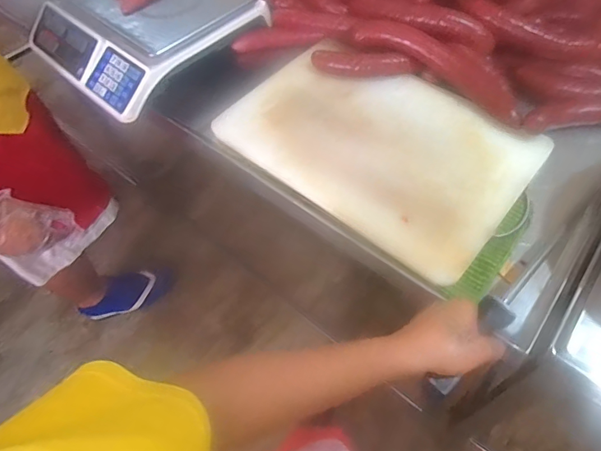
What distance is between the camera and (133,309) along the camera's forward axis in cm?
147.8

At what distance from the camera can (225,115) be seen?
2.249ft

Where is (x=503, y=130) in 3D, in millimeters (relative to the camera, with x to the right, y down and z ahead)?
(302, -141, 604)

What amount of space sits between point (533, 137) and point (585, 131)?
98 millimetres

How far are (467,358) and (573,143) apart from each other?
42.7 centimetres

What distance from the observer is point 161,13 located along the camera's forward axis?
75.7cm

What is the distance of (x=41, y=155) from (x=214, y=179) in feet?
2.336

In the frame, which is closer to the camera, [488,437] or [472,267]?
[472,267]

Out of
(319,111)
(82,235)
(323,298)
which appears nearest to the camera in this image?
(319,111)

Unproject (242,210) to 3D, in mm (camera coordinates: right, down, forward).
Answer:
(-202, -59, 1546)

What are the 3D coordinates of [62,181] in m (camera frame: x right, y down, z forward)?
(-0.556, -0.107, 1.049)

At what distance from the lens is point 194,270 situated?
1.522m

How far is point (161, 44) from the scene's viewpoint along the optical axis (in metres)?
0.704

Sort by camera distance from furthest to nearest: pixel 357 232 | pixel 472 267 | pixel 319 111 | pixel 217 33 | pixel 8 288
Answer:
pixel 8 288
pixel 217 33
pixel 319 111
pixel 357 232
pixel 472 267

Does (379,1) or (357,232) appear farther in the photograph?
(379,1)

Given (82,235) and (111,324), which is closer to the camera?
(82,235)

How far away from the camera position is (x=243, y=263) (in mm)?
1493

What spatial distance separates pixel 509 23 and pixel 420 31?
0.135 metres

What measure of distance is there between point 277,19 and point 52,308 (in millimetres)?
1277

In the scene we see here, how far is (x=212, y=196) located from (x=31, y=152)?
72.7 cm

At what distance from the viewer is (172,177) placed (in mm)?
1630

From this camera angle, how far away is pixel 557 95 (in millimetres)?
634

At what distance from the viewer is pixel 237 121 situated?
2.206 feet
